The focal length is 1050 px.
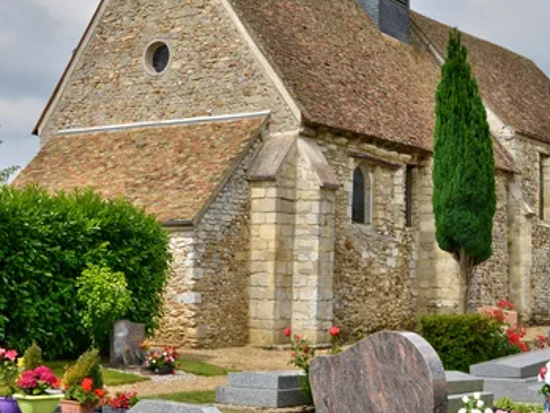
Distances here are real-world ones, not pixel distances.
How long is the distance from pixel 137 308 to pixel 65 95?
8.55 m

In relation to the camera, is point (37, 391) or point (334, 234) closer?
point (37, 391)

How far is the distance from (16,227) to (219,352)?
4959 millimetres

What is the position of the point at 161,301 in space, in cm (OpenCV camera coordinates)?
(-206, 174, 1940)

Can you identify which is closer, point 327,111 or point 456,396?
point 456,396

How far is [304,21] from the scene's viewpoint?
24676 millimetres

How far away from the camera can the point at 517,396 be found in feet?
45.0

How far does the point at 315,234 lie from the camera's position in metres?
21.1

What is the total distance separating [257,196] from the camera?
20989mm

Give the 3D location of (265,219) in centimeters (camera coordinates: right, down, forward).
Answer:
(-18, 26, 2089)

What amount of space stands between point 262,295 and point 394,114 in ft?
20.6

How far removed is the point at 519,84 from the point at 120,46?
1463cm

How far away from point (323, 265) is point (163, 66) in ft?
20.1

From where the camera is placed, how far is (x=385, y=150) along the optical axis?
2405 cm

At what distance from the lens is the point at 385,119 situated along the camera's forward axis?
2421 cm

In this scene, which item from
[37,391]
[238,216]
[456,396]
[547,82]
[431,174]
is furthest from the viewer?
[547,82]

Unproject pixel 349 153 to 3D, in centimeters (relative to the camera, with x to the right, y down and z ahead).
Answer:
(162, -115, 2281)

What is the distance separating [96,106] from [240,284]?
245 inches

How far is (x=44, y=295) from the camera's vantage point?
56.5 ft

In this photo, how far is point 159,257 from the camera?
18.9 metres

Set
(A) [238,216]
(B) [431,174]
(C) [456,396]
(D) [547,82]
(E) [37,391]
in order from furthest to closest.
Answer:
1. (D) [547,82]
2. (B) [431,174]
3. (A) [238,216]
4. (C) [456,396]
5. (E) [37,391]

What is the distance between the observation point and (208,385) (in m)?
15.6
